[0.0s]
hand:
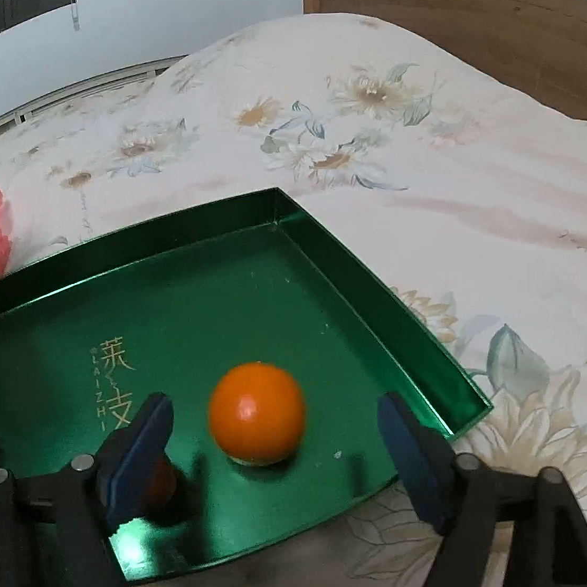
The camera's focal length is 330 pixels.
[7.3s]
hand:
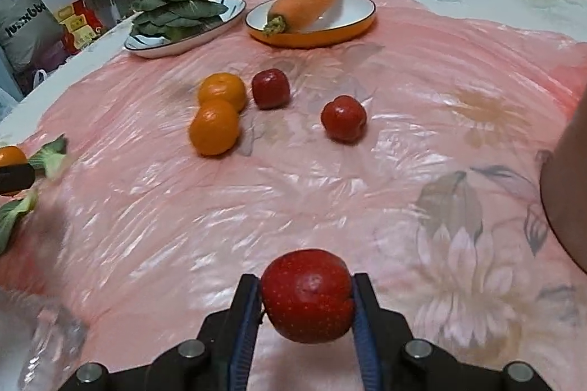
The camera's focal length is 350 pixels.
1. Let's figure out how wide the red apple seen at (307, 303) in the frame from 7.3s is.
2.8 centimeters.
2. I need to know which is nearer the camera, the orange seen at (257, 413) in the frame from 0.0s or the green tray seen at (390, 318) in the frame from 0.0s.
The orange.
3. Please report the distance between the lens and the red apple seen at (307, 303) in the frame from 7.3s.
10.0 centimeters.
